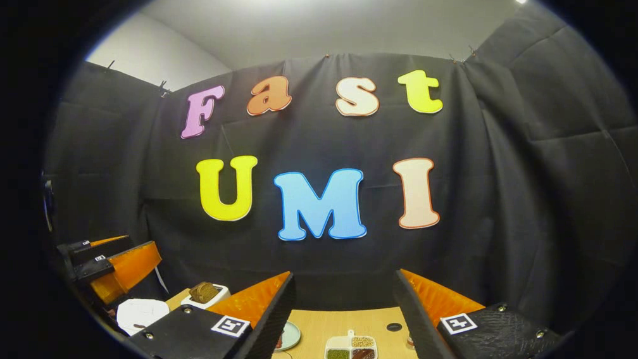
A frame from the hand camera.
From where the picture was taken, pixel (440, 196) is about 744 mm away.
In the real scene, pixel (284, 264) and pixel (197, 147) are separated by 769 mm, point to point.
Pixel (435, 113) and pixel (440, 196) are 467 mm apart.
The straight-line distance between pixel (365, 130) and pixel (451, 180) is 455 mm.
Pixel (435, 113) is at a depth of 831 mm.
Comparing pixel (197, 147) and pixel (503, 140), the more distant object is pixel (197, 147).
